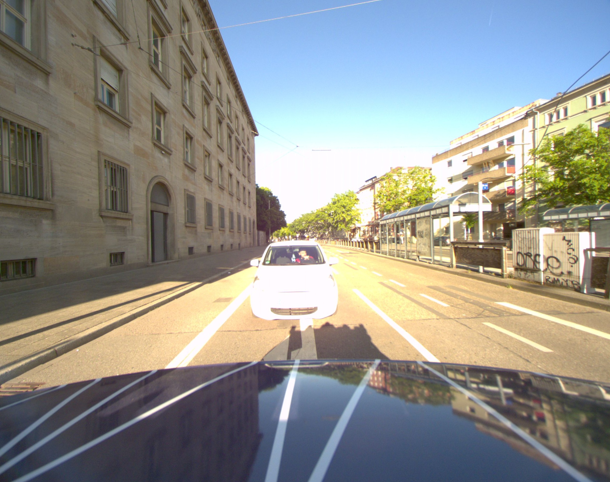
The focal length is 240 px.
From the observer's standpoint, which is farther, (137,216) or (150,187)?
(150,187)

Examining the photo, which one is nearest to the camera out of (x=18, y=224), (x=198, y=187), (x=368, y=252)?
(x=18, y=224)

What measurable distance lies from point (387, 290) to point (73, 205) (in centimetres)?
1050

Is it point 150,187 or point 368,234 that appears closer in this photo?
point 150,187

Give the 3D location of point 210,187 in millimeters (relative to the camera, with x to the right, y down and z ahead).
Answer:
(-8029, -4504, 19847)

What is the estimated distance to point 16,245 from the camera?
600cm

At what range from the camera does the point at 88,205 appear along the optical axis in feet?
27.0

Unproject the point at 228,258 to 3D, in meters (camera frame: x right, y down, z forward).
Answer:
(-6.05, 1.36, 18.43)

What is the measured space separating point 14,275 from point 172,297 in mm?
4103

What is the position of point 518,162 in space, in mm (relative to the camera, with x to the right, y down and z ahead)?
(26623, -9802, 30580)

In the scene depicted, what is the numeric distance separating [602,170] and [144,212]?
32.3m

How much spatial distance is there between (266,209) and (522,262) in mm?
55435

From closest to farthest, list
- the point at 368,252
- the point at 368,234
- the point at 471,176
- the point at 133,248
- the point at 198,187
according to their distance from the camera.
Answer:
the point at 133,248 → the point at 198,187 → the point at 368,252 → the point at 471,176 → the point at 368,234

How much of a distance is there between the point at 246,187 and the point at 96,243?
26.0m

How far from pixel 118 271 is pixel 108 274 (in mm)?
556

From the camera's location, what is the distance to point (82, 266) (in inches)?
312

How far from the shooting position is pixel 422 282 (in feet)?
27.0

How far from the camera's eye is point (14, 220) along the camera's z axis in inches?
236

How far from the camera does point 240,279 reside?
32.7 feet

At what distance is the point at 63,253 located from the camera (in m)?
7.24

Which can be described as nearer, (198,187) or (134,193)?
(134,193)

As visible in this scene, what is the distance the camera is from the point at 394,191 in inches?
1706

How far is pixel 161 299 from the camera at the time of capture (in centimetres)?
640
